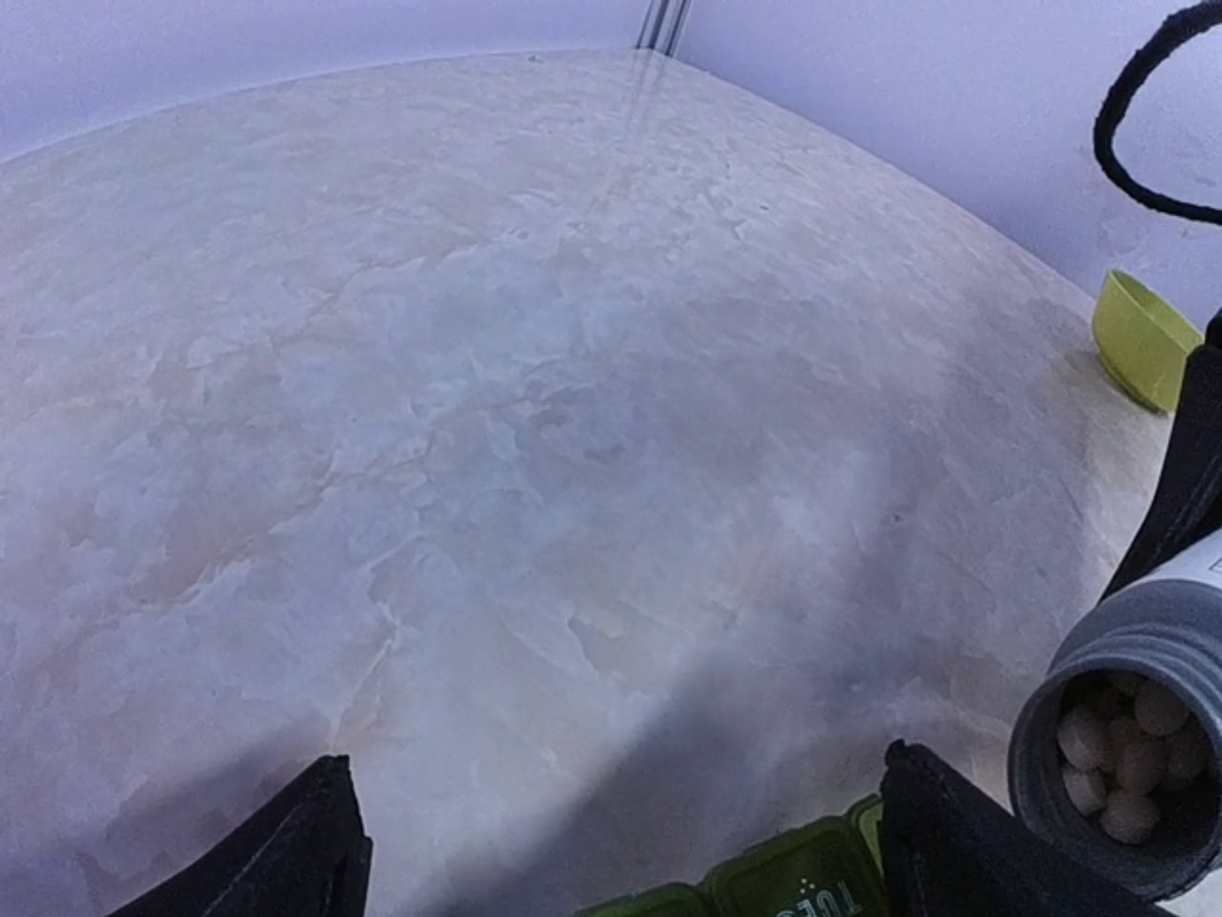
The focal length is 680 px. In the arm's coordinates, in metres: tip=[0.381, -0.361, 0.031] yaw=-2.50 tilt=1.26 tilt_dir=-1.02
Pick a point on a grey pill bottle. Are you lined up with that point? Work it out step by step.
Grey pill bottle: at (1156, 629)
Going straight down, the gripper lands at: (586, 830)
Error right in the picture ≈ 0.068 m
Error up in the picture ≈ 0.004 m
Picture right, in the arm's axes = (cos(yaw), sin(yaw)) = (cos(-2.50), sin(-2.50)) = (-0.801, -0.598)
Picture up, in the arm's axes = (-sin(yaw), cos(yaw)) = (0.598, -0.801)
Move = error right × picture right + error up × picture up = 0.068 × (-0.801, -0.598) + 0.004 × (0.598, -0.801) = (-0.052, -0.044) m
New position = tip + move = (0.381, -0.361) + (-0.052, -0.044) = (0.329, -0.405) m
Distance to move = √((-0.052)² + (-0.044)²) = 0.068 m
Lined up (within 0.02 m)? 0.068 ≥ 0.02, so no
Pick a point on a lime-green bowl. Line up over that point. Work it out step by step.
Lime-green bowl: at (1142, 339)
Going straight down, the gripper lands at: (586, 830)
Error right in the picture ≈ 0.316 m
Error up in the picture ≈ 0.234 m
Picture right, in the arm's axes = (cos(yaw), sin(yaw)) = (cos(-2.50), sin(-2.50)) = (-0.801, -0.598)
Picture up, in the arm's axes = (-sin(yaw), cos(yaw)) = (0.598, -0.801)
Move = error right × picture right + error up × picture up = 0.316 × (-0.801, -0.598) + 0.234 × (0.598, -0.801) = (-0.113, -0.376) m
New position = tip + move = (0.381, -0.361) + (-0.113, -0.376) = (0.268, -0.737) m
Distance to move = √((-0.113)² + (-0.376)²) = 0.393 m
Lined up already (within 0.02 m)? 0.393 ≥ 0.02, so no
